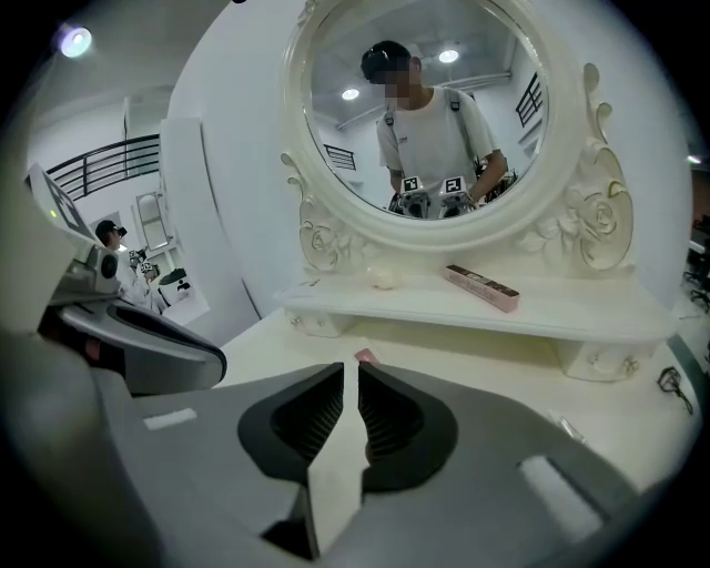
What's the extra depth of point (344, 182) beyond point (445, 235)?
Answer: about 9.3 cm
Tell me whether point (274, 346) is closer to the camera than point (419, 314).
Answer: no
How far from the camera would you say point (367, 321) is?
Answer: about 36.2 cm
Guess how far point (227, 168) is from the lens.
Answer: about 55.6 cm
